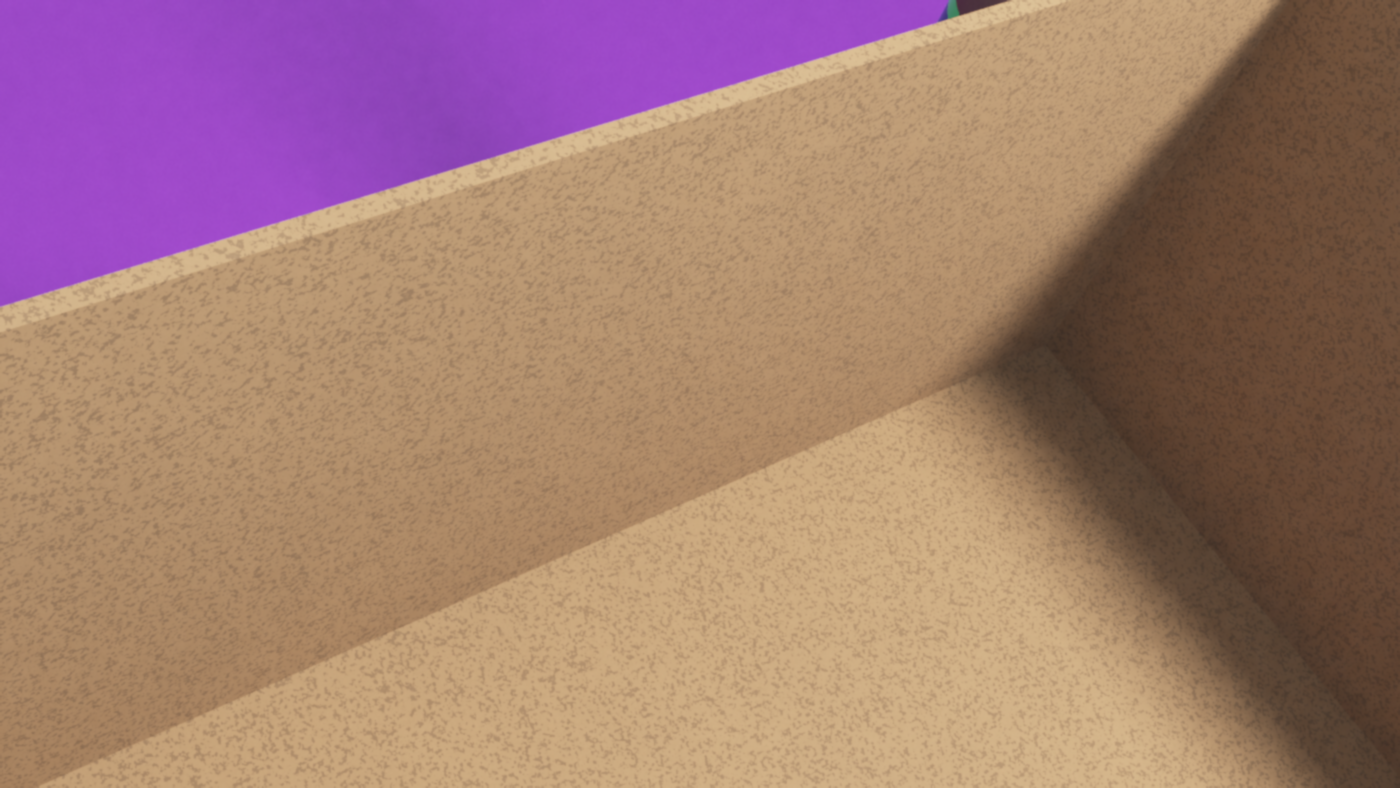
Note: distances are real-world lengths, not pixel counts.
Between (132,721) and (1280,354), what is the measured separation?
0.387m

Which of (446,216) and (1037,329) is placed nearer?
(446,216)

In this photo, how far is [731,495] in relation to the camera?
0.693m

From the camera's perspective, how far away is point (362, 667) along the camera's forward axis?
0.614 metres

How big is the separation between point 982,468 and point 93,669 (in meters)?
0.333

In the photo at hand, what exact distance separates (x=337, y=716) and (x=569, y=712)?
0.071 metres

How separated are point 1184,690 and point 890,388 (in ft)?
0.472

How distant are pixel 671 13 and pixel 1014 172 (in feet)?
4.711

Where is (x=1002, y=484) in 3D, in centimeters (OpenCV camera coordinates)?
(10.8, 3.2, 73.2)

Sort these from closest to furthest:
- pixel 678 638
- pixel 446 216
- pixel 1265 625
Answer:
pixel 446 216 → pixel 678 638 → pixel 1265 625

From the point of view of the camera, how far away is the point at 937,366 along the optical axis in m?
0.725

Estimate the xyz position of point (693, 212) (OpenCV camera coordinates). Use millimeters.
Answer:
(-2, -46, 517)

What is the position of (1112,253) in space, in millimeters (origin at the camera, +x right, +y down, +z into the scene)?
(148, -50, 736)

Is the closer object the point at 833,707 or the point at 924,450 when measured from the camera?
the point at 833,707

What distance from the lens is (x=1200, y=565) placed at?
737 millimetres

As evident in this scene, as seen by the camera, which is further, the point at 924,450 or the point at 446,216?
the point at 924,450

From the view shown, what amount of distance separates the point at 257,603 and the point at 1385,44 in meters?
0.369

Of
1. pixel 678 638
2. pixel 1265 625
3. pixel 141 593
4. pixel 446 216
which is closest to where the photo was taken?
pixel 446 216

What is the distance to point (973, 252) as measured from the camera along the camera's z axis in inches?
25.82

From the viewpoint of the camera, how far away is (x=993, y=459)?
738mm

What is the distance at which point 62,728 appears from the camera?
543mm

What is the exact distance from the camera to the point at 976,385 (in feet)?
2.481

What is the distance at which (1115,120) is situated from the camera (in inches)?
25.05
